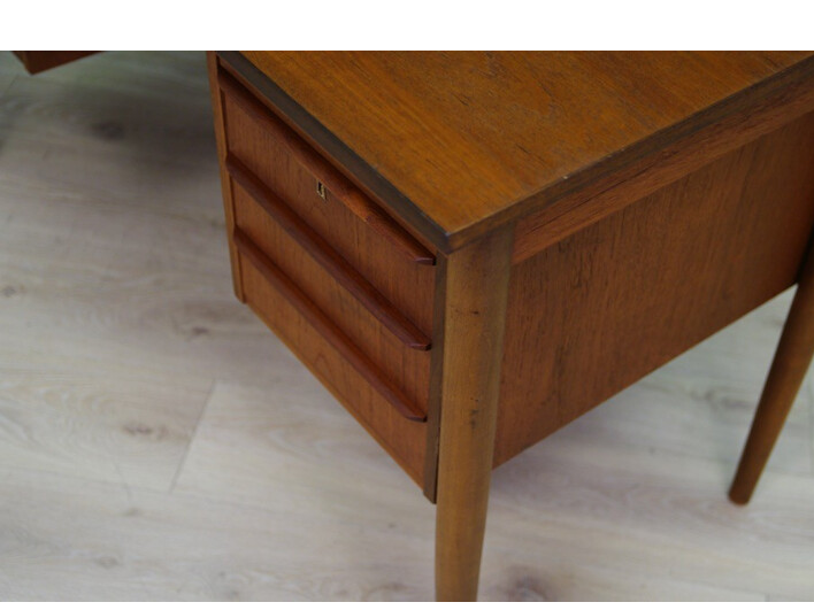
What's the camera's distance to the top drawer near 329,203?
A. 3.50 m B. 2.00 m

B

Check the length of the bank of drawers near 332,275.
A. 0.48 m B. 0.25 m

A

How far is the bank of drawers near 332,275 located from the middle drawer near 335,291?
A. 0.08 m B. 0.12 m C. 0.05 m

A

